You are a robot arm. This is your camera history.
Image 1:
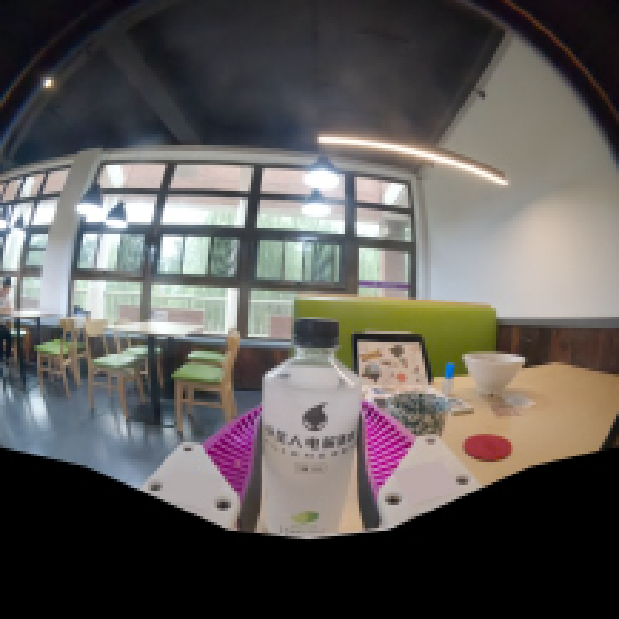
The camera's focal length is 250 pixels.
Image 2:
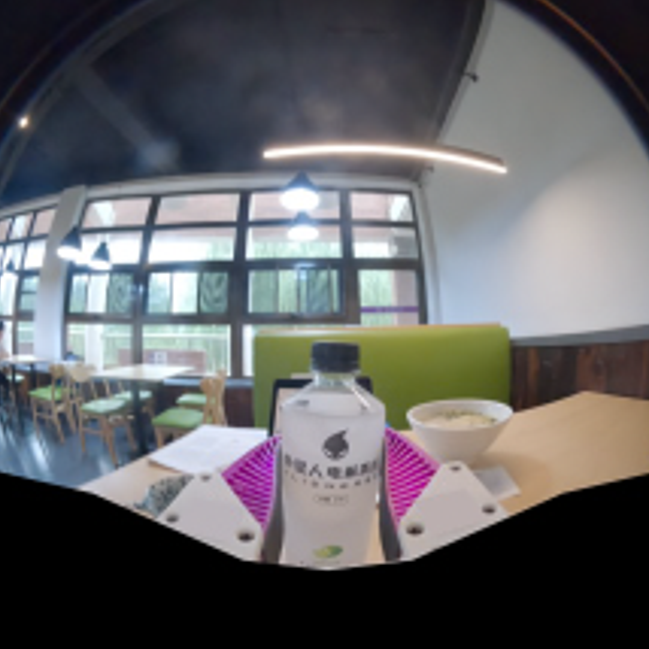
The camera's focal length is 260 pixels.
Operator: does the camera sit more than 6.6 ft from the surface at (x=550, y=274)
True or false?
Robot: false
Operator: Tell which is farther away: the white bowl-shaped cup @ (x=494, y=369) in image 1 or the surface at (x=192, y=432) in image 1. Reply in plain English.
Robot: Between the white bowl-shaped cup @ (x=494, y=369) in image 1 and the surface at (x=192, y=432) in image 1, the more distant from the lens is the surface at (x=192, y=432) in image 1.
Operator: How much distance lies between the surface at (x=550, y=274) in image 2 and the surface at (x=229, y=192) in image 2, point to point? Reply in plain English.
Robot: The real-world distance between the surface at (x=550, y=274) in image 2 and the surface at (x=229, y=192) in image 2 is approximately 11.8 ft.
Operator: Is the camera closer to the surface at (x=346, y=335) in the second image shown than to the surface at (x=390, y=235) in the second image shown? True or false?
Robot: true
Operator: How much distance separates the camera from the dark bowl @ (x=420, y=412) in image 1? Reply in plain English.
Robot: The dark bowl @ (x=420, y=412) in image 1 appears at a camera distance of 0.9 ft.
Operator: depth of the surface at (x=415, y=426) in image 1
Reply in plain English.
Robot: Along the camera's viewing axis, the surface at (x=415, y=426) in image 1 is 0.8 ft out.
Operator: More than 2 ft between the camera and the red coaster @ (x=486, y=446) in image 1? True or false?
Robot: false
